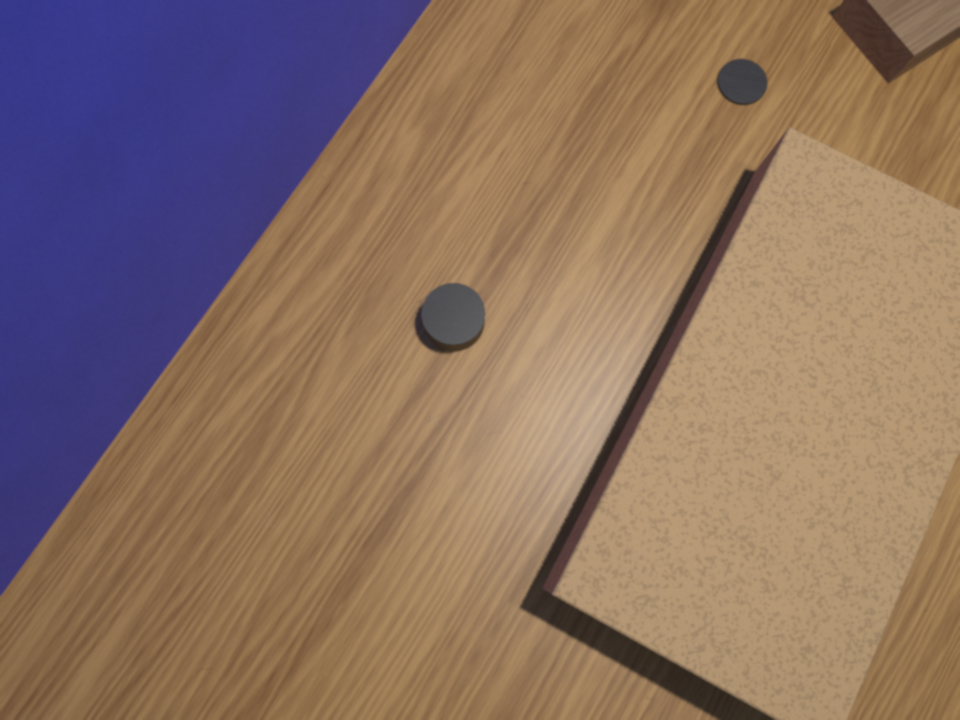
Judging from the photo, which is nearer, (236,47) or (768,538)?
(236,47)

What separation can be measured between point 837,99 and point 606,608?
0.285 metres

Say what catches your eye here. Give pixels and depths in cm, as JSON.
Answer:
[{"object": "coin", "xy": [742, 81], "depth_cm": 42.7}]

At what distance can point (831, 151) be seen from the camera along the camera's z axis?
37.1 cm

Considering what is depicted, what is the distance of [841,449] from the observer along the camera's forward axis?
1.126ft

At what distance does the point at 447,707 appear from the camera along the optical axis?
1.195ft

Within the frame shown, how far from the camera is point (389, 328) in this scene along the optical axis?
400 millimetres

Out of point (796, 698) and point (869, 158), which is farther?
point (869, 158)

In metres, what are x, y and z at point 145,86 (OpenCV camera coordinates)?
(-0.108, -0.088, 0.268)

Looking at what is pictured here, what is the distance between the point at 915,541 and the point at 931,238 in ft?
0.429

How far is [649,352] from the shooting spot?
1.308 ft

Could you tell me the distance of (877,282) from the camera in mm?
359

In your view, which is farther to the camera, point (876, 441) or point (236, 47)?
point (876, 441)

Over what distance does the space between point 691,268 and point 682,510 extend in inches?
5.08

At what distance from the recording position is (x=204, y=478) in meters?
0.384

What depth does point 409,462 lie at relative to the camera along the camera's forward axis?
387 mm

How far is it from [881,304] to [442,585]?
227 mm

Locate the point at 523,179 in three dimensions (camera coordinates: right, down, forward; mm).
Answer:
(22, -90, 417)
